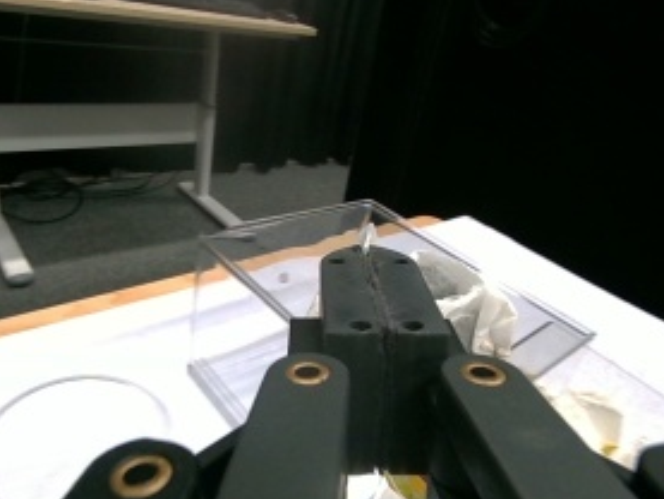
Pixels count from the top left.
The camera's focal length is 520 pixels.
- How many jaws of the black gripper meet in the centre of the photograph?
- Two jaws.
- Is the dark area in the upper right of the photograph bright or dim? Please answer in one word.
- Dim
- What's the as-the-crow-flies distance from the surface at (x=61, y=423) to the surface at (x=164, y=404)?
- around 6.1 cm
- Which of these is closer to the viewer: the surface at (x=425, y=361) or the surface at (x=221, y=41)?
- the surface at (x=425, y=361)
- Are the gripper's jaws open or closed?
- The gripper's jaws are closed.
